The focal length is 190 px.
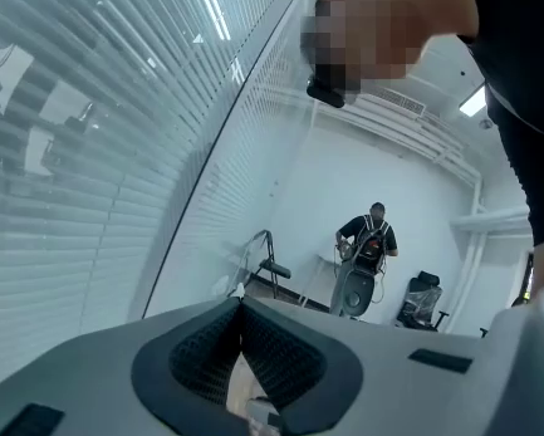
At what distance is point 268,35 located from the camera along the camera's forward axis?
0.41 m

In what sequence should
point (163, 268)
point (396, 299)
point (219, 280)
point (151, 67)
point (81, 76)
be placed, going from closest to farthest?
point (81, 76), point (151, 67), point (163, 268), point (219, 280), point (396, 299)

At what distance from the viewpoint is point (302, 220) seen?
105.23 inches

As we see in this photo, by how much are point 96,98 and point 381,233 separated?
2127mm

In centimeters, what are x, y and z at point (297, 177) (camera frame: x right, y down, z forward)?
(36.8, -57.5, 271.5)

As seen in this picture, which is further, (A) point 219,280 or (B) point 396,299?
(B) point 396,299

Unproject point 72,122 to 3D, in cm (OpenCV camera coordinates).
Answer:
(-19.7, -9.7, 11.3)

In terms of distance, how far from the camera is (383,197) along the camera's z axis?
2679mm

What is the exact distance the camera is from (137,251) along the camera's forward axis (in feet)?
0.99

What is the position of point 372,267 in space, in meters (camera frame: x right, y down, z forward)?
(0.993, 0.481, 1.796)

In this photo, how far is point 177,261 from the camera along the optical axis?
470 millimetres

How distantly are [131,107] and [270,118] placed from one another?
642 millimetres

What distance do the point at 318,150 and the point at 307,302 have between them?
7.192 feet

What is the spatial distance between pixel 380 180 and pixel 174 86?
120.63 inches

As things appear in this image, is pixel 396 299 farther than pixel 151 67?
Yes

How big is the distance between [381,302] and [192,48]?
324.0 cm

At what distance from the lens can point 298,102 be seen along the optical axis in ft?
3.70

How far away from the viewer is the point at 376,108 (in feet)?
7.28

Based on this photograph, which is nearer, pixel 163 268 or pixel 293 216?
pixel 163 268

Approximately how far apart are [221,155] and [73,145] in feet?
1.18

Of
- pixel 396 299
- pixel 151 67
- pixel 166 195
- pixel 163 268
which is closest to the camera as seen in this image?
pixel 151 67

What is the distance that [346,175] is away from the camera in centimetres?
271.4

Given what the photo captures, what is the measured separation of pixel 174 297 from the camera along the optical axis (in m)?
0.54
